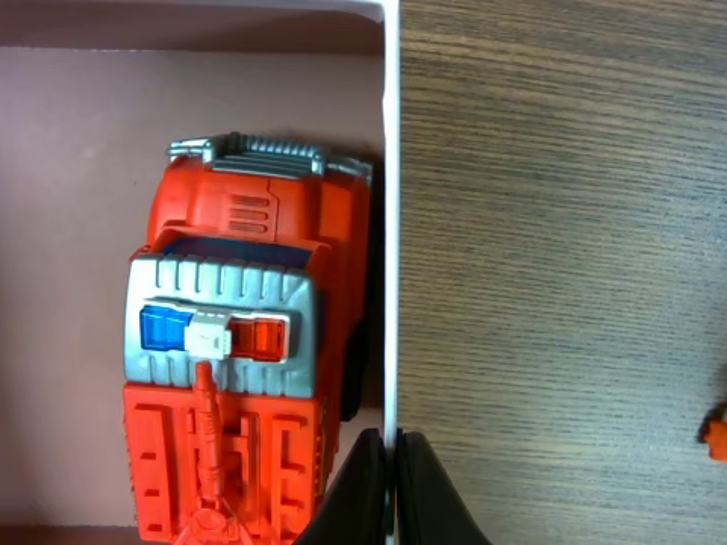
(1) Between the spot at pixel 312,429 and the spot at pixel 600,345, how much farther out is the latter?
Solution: 65mm
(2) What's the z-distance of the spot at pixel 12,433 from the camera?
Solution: 203mm
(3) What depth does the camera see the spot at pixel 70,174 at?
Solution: 166mm
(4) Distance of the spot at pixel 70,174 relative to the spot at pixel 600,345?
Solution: 193mm
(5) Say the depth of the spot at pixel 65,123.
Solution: 161mm
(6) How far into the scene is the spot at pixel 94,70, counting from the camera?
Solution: 155mm
